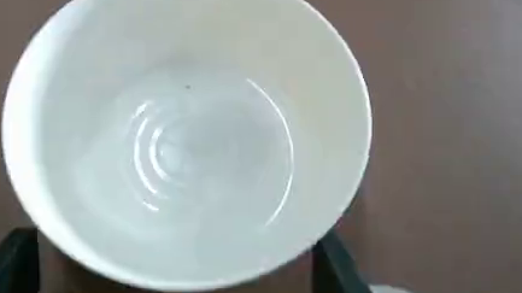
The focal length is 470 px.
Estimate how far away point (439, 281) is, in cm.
16.8
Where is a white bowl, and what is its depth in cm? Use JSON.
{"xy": [186, 109], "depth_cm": 18.0}
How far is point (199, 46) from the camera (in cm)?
18.0
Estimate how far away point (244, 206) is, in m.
0.162
